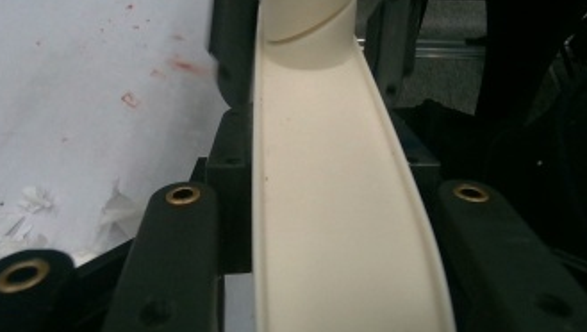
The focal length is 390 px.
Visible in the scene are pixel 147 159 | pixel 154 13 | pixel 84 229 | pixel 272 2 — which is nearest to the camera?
pixel 272 2

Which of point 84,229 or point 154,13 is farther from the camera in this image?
point 154,13

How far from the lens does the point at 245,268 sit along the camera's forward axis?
8.5 cm

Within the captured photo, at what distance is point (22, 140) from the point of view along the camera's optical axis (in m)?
0.233

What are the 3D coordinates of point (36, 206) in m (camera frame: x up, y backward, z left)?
(-0.022, -0.209, 0.141)

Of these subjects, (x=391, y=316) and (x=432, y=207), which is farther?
(x=432, y=207)

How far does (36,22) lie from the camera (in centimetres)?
29.5

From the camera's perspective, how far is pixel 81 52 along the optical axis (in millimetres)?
276

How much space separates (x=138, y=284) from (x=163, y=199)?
23 mm

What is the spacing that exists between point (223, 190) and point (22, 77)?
259 mm

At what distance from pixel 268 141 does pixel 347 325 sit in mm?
42

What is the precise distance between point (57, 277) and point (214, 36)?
0.108m

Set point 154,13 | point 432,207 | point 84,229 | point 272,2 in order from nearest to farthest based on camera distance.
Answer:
point 432,207, point 272,2, point 84,229, point 154,13

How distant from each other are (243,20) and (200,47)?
0.489 ft

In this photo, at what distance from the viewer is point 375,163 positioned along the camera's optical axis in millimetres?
82

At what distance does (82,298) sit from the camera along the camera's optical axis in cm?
6.4

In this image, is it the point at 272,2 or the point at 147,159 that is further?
the point at 147,159

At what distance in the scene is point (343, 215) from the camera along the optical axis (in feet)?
0.243

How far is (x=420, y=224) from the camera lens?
0.072 meters

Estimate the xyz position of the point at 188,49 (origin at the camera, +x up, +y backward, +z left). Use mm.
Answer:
(85, -279, 77)

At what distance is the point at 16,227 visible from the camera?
201mm

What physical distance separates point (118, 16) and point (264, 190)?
284 millimetres

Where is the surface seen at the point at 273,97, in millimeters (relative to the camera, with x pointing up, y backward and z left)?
(17, -98, 5)
